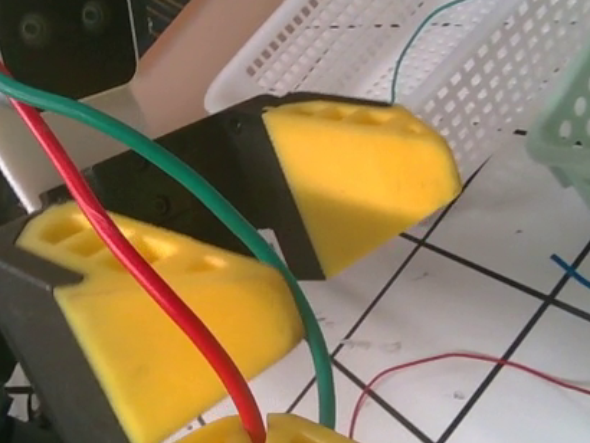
Out of the point at x=497, y=145 and the point at x=289, y=186, which one is the farther away?
the point at x=497, y=145
Work out how far the point at x=370, y=413 is from the camera's viewpoint. Round it.
34 centimeters
Seen from the camera, which is farther off, the point at x=530, y=301 or the point at x=23, y=276?
the point at x=530, y=301
closer to camera: the point at x=268, y=426 or the point at x=534, y=222?
the point at x=268, y=426
Next, the distance between the point at x=370, y=413 and the point at x=289, y=186. Round it.
21 centimeters
